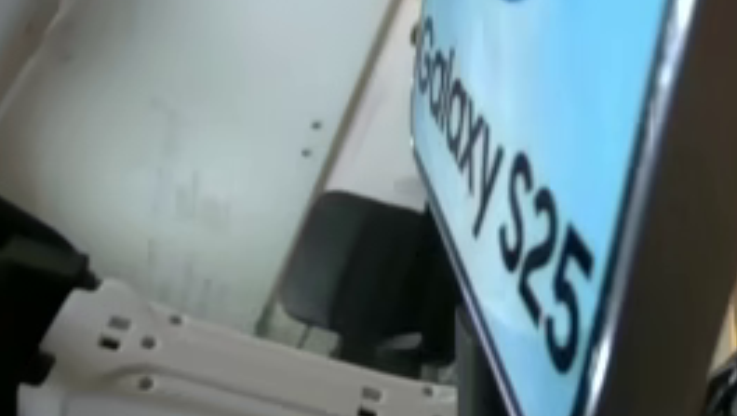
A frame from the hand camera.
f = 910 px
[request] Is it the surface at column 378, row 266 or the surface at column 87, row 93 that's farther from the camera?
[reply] surface at column 87, row 93
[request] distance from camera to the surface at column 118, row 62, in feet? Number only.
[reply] 9.5
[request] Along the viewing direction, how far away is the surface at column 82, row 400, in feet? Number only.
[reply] 1.1
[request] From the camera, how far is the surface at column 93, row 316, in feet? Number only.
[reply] 1.2
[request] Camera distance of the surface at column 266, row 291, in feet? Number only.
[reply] 10.7
